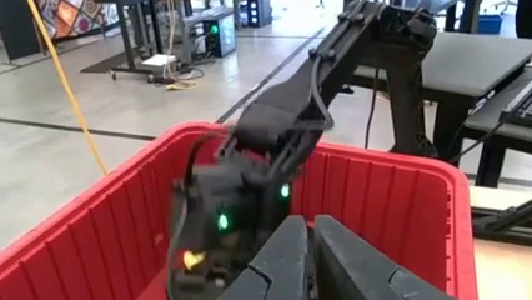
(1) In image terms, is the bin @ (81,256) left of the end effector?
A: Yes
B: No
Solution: A: Yes
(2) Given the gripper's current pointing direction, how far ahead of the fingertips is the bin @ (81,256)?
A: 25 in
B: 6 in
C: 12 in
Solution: C: 12 in
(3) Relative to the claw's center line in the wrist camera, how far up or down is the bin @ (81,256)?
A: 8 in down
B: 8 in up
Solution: A: 8 in down
